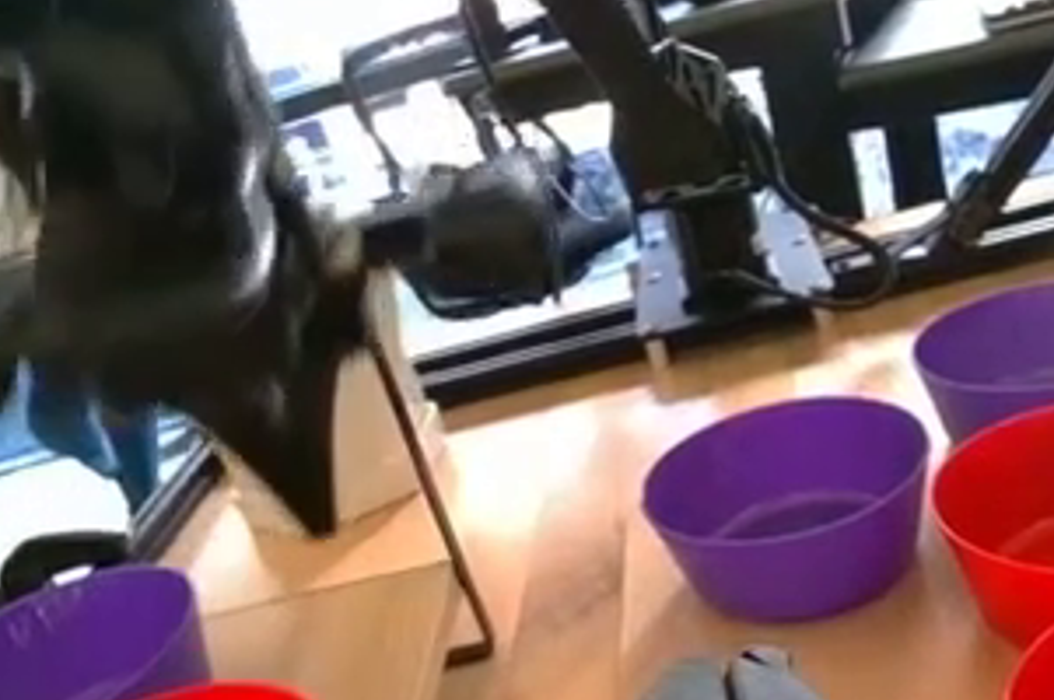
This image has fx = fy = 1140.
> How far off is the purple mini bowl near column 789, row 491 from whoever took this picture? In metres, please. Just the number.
0.518
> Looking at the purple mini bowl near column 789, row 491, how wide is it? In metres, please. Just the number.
0.114
